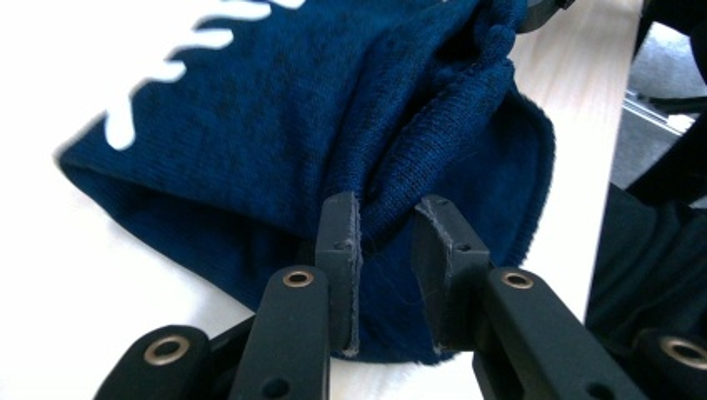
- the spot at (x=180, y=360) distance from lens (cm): 5.3
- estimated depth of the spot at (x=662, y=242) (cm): 30.2
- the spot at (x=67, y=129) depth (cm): 17.7
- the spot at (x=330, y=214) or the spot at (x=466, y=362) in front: spot at (x=330, y=214)
